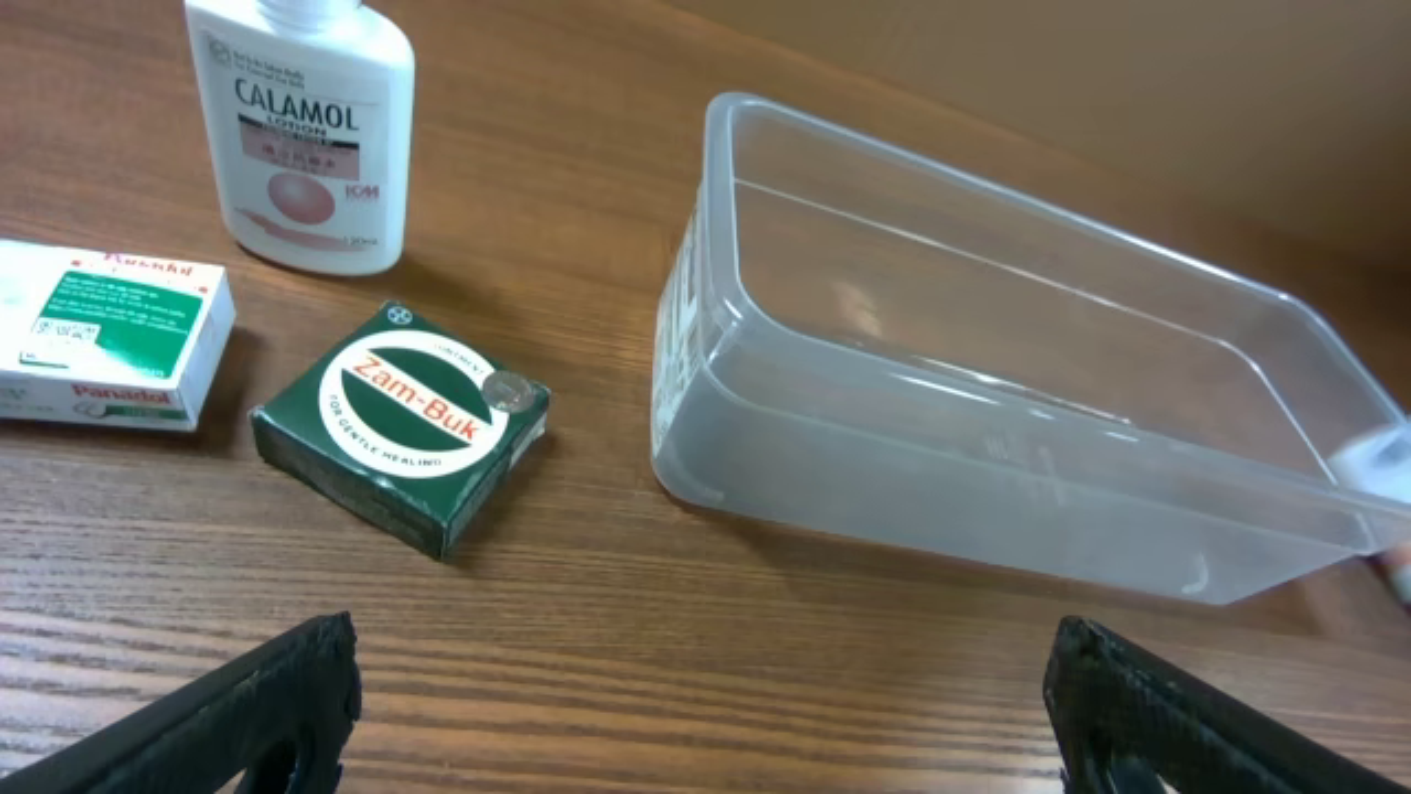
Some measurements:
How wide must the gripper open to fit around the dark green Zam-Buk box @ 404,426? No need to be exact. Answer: 0.07m.
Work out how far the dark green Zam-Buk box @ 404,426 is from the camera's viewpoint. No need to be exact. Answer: 0.22m.
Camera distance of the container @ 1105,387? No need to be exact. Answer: 0.40m.
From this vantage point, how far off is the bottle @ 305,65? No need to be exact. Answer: 0.21m.
